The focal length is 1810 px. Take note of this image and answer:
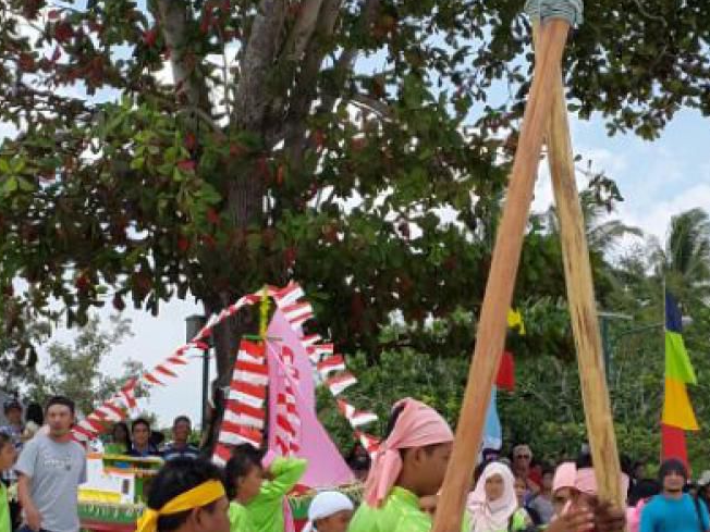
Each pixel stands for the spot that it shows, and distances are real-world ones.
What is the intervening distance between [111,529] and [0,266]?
3609mm

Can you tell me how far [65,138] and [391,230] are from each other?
9.90ft

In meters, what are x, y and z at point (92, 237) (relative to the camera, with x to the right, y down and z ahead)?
(-2.41, -0.26, 16.60)

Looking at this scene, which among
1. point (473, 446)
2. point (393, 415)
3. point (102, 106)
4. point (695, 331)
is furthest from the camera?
point (695, 331)

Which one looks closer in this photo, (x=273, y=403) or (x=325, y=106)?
(x=273, y=403)

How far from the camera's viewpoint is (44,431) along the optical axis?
13.0 m

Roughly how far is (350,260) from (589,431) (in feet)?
35.4

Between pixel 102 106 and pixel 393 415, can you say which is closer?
pixel 393 415

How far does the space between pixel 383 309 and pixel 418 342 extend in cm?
149

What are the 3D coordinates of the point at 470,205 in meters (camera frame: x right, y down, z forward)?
(1.05, -0.55, 16.38)

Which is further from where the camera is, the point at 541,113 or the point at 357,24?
the point at 357,24

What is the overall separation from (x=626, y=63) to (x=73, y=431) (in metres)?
7.88

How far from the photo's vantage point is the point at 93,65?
54.3 feet

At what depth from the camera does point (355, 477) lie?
586 inches

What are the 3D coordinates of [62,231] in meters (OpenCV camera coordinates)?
(-2.61, -0.31, 16.22)

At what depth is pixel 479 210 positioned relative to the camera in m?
16.7

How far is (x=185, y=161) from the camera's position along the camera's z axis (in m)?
15.1

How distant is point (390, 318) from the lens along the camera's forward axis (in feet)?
57.2

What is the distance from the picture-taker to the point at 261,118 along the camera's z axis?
16896 mm

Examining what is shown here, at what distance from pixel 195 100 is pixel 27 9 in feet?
5.87

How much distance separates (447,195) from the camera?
16024mm

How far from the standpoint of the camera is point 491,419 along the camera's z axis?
16.2m

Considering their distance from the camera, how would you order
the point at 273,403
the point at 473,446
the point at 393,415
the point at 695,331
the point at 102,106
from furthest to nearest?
the point at 695,331, the point at 102,106, the point at 273,403, the point at 393,415, the point at 473,446
